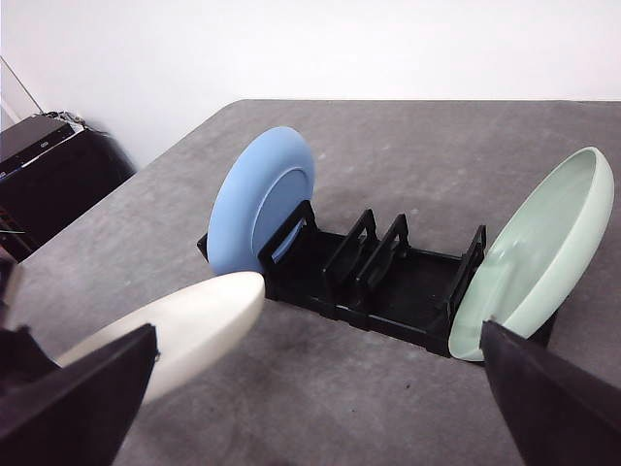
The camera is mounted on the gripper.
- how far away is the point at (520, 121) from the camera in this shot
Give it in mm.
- ~672 millimeters
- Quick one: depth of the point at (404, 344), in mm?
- ~448 millimeters
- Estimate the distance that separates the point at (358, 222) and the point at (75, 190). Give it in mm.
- ~1462 millimeters
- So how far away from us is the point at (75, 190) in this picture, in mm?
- ~1612 millimeters
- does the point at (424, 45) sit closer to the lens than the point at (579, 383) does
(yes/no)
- No
